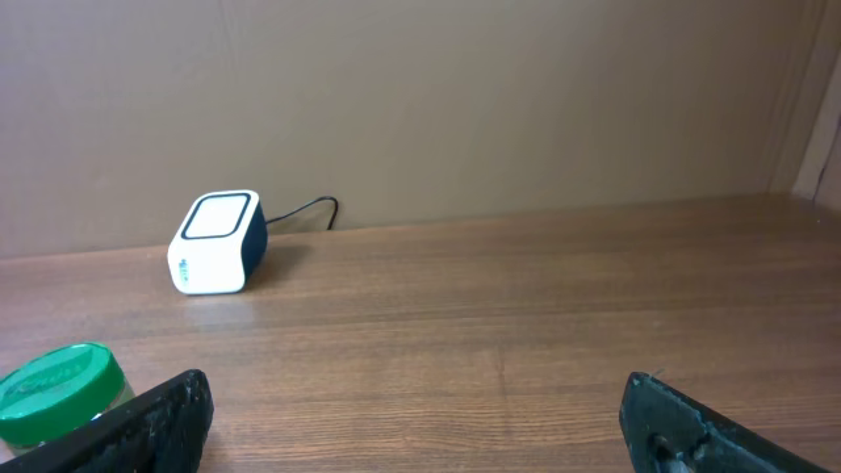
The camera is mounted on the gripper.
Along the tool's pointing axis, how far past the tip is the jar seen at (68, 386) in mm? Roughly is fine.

About 119 mm.

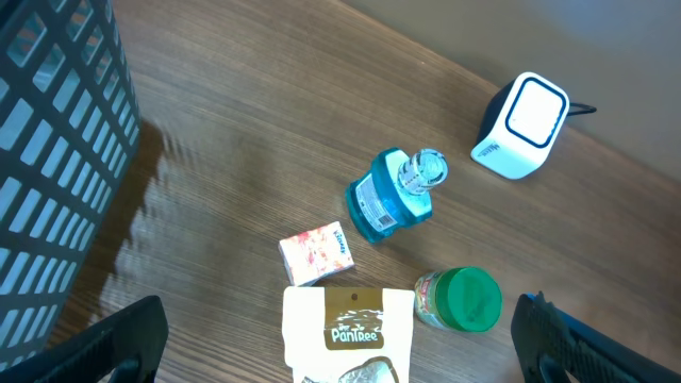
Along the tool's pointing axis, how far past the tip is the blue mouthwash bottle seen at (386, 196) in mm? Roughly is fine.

About 217 mm.

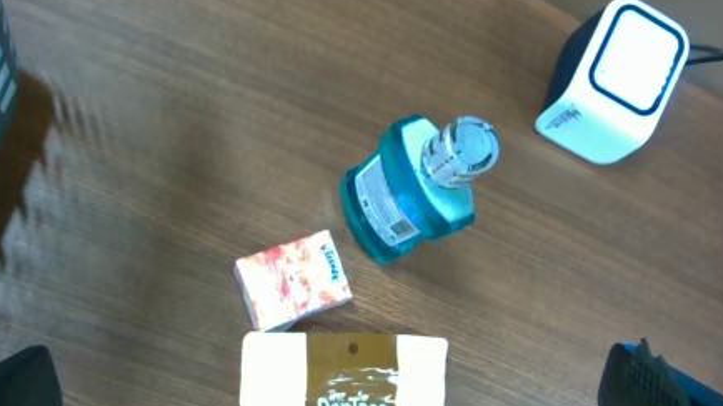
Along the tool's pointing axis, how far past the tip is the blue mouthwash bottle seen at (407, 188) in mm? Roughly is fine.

About 215 mm.

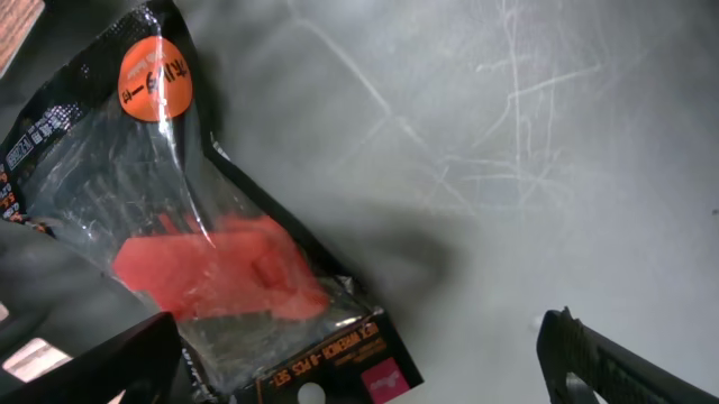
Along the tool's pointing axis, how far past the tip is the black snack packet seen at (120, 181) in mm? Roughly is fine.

About 13 mm.

